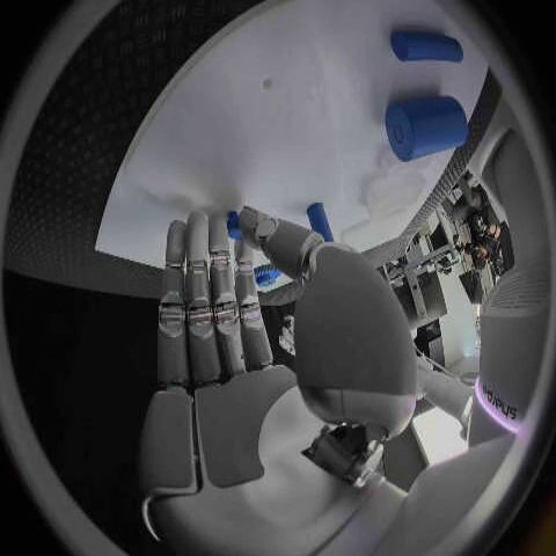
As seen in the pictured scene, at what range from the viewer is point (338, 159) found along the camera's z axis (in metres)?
0.104

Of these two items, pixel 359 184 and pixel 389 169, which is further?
pixel 359 184

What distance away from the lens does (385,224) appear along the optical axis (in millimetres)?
214

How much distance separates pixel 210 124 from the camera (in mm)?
62

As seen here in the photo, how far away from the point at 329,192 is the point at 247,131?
0.094 metres

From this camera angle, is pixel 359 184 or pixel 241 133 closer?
pixel 241 133

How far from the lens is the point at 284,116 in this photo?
0.070m

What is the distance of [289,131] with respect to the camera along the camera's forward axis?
0.255ft

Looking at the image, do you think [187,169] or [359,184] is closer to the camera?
[187,169]

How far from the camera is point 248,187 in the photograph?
10.6cm

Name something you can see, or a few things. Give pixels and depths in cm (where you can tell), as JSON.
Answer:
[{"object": "cylinder", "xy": [426, 126]}, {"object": "flat palm", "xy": [221, 349]}, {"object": "peg", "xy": [319, 221], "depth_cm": 12.7}]

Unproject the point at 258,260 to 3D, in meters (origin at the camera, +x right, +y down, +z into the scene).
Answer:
(-0.025, -0.019, 0.232)

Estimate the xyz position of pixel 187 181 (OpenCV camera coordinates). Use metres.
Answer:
(-0.058, -0.049, 0.085)

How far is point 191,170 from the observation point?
3.15 inches

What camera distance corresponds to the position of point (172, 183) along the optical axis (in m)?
0.081

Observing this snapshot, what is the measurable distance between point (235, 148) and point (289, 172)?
4.2 cm

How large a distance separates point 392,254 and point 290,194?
54.1cm
